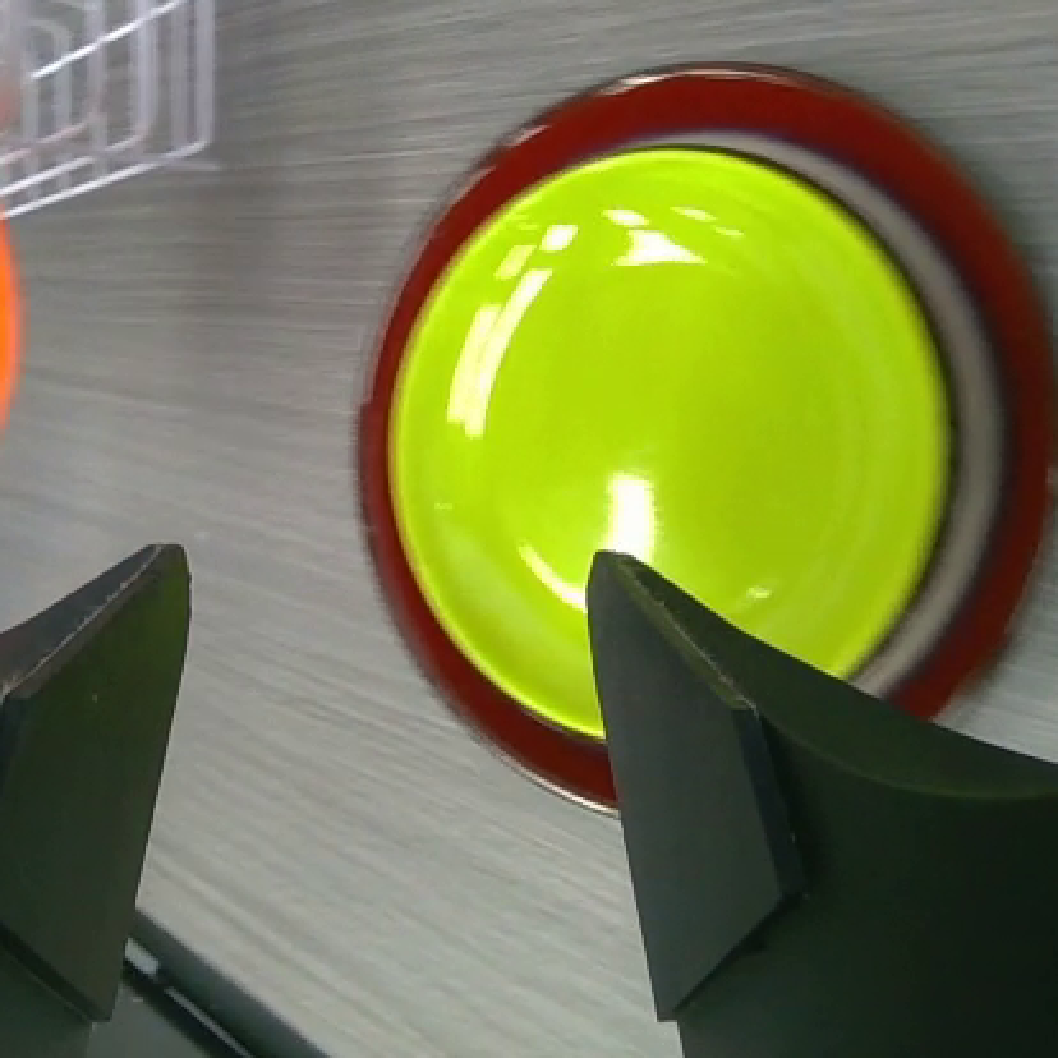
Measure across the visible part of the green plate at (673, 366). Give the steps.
Real size ~ 15.2 cm
Edges: (395, 494), (938, 367)
Size in pixels = sqrt((938 - 395)**2 + (494 - 367)**2) = 558 px
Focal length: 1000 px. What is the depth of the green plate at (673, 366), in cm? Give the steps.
Distance = focal length * real size / size in pixels = 1000 * 15.2 / 558 = 27.2 cm
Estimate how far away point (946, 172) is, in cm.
22.3
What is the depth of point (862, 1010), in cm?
6.7
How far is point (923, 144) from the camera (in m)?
0.226
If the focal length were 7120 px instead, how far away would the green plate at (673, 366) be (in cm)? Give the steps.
Distance = focal length * real size / size in pixels = 7120 * 15.2 / 558 = 193.9 cm
